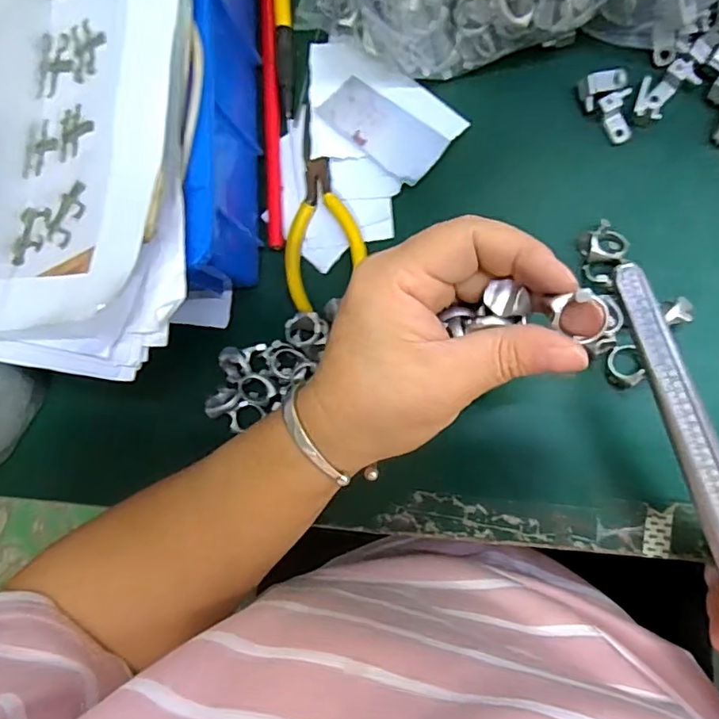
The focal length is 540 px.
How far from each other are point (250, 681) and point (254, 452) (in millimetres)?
87

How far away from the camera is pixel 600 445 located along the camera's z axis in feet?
0.944

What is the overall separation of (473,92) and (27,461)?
0.369 meters

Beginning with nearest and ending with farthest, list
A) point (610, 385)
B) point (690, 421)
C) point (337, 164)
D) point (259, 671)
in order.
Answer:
point (259, 671)
point (690, 421)
point (610, 385)
point (337, 164)

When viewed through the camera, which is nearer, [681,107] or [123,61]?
[123,61]

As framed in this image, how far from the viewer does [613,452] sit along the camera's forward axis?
28.6cm

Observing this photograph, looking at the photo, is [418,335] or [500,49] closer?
[418,335]

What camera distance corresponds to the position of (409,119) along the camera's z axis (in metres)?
0.322

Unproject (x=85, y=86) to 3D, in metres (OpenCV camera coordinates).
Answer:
(-0.120, -0.118, 0.253)

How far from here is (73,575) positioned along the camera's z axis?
233 millimetres

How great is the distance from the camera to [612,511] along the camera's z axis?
28.2 centimetres

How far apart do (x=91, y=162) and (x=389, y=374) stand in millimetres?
162

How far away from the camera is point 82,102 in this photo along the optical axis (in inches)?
9.95

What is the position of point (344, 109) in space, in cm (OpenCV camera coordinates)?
(-0.8, -14.3, 32.9)

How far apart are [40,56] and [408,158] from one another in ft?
0.595

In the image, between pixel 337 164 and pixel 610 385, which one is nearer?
pixel 610 385

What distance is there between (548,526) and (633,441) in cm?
6.5

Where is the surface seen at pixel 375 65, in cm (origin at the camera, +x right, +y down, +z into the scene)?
(1.0, -17.0, 33.4)

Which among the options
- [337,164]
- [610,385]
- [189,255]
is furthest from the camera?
[337,164]

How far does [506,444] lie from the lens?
11.75 inches

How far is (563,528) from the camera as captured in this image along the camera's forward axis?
28.5 centimetres

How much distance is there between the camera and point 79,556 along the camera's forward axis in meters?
0.239

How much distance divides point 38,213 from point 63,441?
0.187m
